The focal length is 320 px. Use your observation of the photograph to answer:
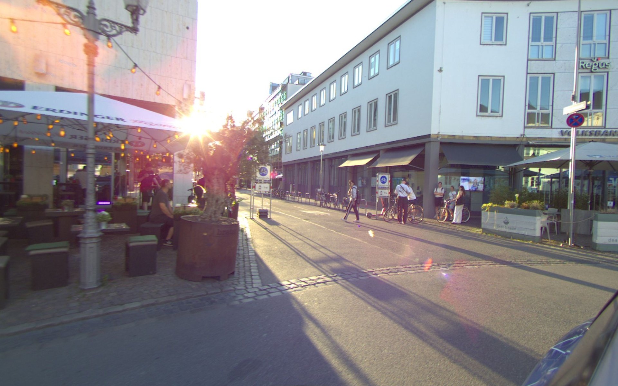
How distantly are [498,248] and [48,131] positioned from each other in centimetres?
1074

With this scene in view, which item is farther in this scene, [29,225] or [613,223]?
[613,223]

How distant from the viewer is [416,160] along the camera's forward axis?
19.5 meters

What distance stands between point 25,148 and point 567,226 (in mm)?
16730

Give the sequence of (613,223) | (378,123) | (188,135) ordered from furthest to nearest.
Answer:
(378,123), (613,223), (188,135)

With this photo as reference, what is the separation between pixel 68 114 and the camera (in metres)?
4.35

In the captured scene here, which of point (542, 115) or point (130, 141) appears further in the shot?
point (542, 115)

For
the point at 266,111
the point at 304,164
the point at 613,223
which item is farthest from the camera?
the point at 304,164

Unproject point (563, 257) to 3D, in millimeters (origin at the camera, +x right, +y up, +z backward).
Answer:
(5940, -1512, -7345)

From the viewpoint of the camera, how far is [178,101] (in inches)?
193

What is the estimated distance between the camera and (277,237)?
8.69m

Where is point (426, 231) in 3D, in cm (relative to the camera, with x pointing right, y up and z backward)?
(414, -137, -1083)

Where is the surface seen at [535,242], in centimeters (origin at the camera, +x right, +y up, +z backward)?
(690, -154, -958)

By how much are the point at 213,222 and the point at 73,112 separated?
2405 millimetres

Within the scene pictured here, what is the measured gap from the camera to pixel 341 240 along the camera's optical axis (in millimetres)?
8423

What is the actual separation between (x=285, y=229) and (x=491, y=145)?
12416mm

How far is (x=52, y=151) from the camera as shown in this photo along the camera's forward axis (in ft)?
34.1

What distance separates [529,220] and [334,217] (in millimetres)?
7157

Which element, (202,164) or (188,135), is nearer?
(188,135)

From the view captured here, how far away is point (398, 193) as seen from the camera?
13537mm

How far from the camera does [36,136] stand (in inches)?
278

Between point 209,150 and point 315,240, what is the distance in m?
4.31

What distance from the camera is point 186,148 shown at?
497cm
